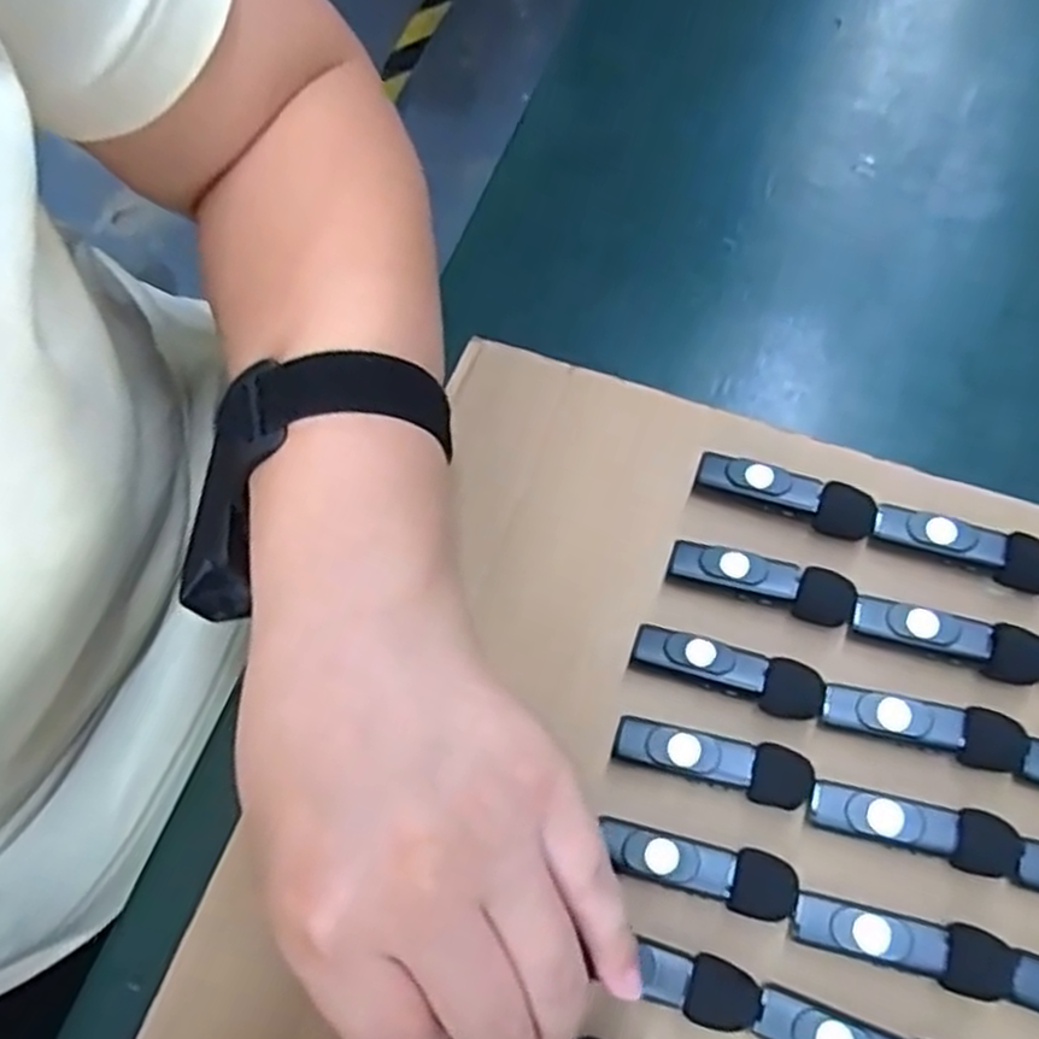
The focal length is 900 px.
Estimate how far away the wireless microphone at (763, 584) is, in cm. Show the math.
Edges: (671, 554), (856, 607)
Actual size across the line of sight ≈ 6.8 cm
Size in the image = √((856 - 671)² + (607 - 554)²) = 192 px
Depth = focal length · actual size / size in the image = 900 · 6.8 / 192 = 31.9 cm
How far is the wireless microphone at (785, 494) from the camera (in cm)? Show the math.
Edges: (697, 471), (875, 522)
Actual size across the line of sight ≈ 6.8 cm
Size in the image = √((875 - 697)² + (522 - 471)²) = 185 px
Depth = focal length · actual size / size in the image = 900 · 6.8 / 185 = 33.1 cm
